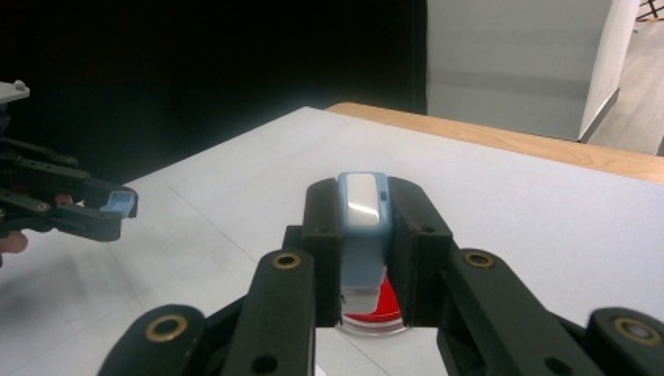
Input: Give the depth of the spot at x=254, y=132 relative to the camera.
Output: 58 cm
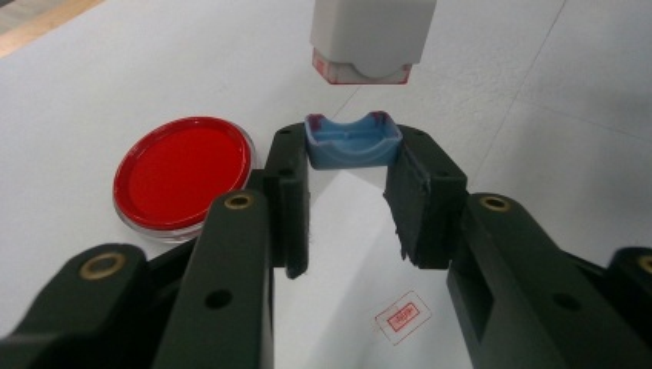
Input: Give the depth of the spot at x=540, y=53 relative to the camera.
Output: 24 cm
